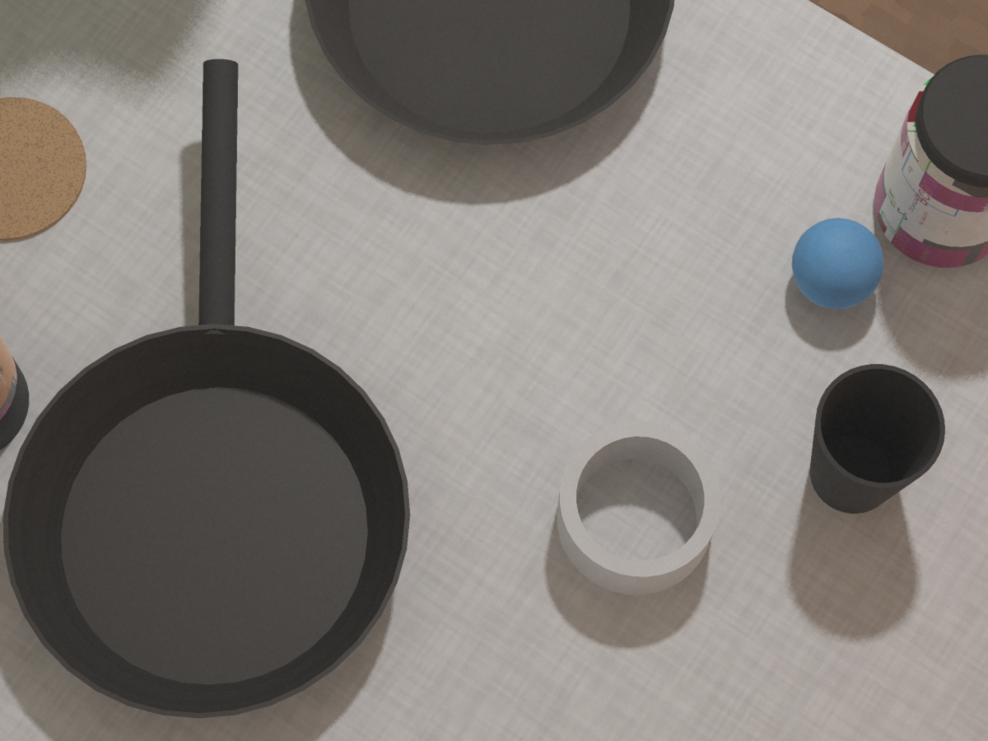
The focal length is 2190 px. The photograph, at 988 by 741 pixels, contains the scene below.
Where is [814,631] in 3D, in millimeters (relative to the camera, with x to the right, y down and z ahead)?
(193, 157, 1318)

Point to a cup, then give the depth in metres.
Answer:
(873, 436), 1.347 metres

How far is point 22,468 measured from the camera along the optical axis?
130.3 cm

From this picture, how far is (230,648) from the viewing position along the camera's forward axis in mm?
1308

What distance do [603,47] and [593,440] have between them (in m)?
0.29

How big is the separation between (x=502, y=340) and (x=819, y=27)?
11.97 inches

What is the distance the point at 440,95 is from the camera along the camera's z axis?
4.676 ft

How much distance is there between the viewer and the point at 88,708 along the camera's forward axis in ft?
4.26

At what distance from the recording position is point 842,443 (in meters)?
1.35

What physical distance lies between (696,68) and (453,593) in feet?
1.26

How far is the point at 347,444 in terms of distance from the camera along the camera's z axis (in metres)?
1.34

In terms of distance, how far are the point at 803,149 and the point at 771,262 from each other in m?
0.08

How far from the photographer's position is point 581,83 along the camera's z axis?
4.688 ft

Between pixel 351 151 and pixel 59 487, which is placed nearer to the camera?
pixel 59 487

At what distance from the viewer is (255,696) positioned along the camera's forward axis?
4.162ft

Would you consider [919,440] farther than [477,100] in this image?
No

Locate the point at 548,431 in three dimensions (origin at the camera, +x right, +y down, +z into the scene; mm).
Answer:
(34, 38, 1357)
